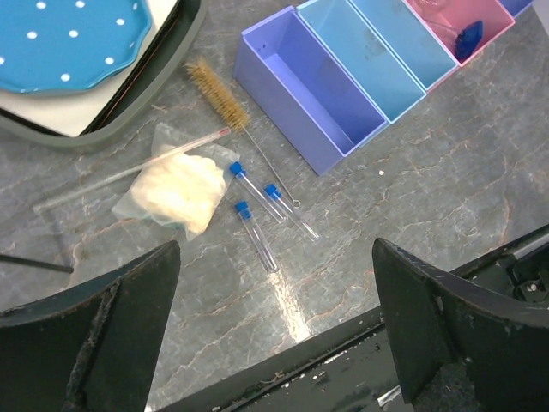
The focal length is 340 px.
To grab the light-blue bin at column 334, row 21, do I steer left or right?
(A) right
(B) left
A
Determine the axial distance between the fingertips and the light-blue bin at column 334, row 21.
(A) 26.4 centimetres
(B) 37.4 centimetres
B
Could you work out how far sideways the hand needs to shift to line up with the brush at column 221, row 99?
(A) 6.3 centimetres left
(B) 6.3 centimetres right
A
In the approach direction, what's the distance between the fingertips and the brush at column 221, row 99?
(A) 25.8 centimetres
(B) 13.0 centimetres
A
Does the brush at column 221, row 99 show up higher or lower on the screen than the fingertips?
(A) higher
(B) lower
A
